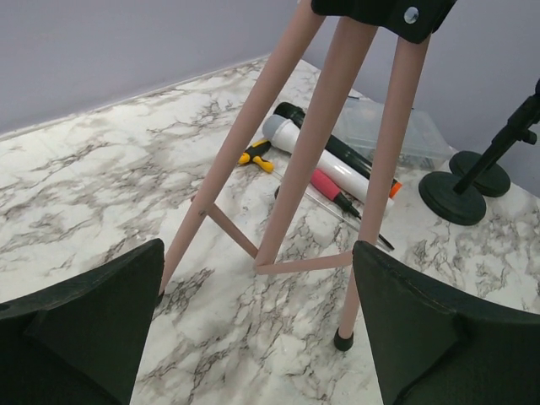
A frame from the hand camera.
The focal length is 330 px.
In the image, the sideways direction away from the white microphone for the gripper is left.
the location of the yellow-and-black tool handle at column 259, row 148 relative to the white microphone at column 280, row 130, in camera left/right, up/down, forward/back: 1.3 in to the left, 1.0 in down and 0.2 in forward
